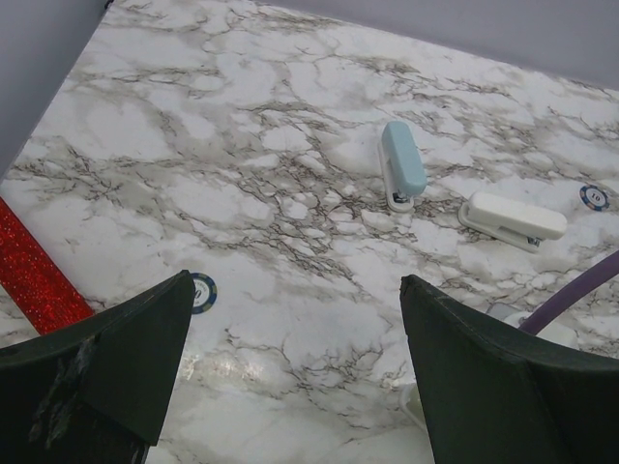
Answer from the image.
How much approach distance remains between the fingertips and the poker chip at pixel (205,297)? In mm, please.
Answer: Still 102 mm.
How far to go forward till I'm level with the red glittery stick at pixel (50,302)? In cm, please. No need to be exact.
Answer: That'd be 7 cm.
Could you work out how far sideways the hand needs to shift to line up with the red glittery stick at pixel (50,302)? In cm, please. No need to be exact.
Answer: From here, 20 cm to the left.
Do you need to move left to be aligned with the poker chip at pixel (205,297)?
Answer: Yes
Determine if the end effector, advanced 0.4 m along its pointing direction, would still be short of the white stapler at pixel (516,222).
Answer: No
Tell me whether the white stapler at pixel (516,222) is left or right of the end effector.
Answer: Right, I think.
